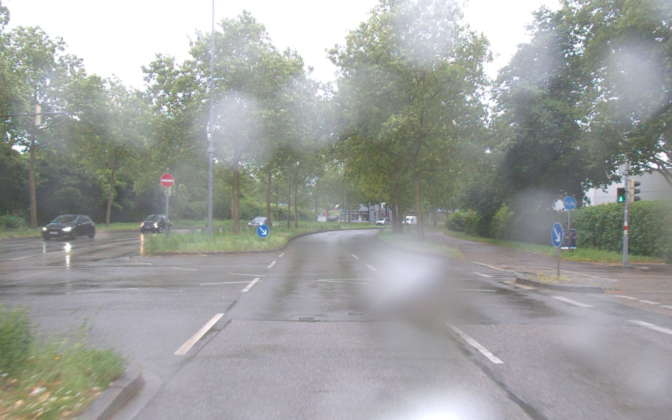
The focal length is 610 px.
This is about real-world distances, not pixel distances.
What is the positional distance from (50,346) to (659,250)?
25.0 metres

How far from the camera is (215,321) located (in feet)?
28.6

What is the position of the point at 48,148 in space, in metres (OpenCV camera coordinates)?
(-20.87, -4.28, 44.48)

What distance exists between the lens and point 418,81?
129ft

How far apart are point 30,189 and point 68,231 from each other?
1258cm

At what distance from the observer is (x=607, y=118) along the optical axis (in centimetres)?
3065

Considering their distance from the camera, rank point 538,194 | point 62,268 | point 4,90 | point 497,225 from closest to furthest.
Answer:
point 62,268 < point 4,90 < point 538,194 < point 497,225

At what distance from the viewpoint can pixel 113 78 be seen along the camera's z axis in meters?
52.4

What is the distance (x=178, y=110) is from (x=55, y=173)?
2534 cm

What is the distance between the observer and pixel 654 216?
82.0 feet

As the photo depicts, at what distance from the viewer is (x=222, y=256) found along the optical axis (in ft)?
77.6

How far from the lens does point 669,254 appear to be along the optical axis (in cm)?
2403

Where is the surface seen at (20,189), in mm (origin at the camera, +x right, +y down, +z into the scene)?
(-23141, -1430, 44919)

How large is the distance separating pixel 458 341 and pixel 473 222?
60499 millimetres

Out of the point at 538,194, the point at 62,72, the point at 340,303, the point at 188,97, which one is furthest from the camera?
the point at 538,194

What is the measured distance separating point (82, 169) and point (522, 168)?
3698 centimetres

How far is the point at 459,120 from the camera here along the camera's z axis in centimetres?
3451

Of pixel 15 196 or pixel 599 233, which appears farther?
pixel 15 196

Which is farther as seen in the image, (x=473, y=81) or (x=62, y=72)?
(x=62, y=72)

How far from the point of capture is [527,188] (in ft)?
123

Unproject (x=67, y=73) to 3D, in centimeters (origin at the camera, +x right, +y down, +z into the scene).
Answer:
(-1815, -884, 4146)

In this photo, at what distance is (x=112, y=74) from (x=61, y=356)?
167ft

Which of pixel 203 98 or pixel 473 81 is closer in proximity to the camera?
pixel 203 98
